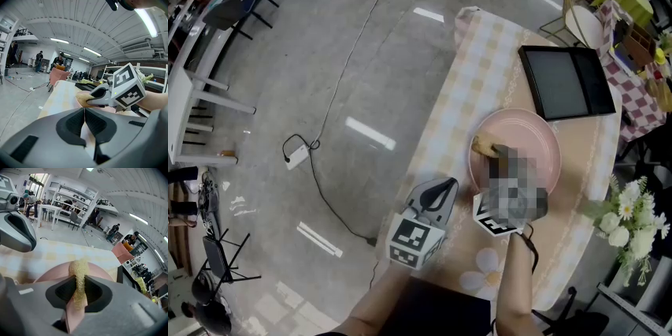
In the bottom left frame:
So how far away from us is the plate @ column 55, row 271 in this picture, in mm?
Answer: approximately 96 mm
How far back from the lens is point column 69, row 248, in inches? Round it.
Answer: approximately 8 in
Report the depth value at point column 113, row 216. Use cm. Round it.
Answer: approximately 399 cm
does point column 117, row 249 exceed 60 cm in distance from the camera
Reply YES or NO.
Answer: YES
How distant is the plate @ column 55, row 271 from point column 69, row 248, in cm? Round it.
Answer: approximately 13 cm
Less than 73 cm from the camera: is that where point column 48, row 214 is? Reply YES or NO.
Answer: NO
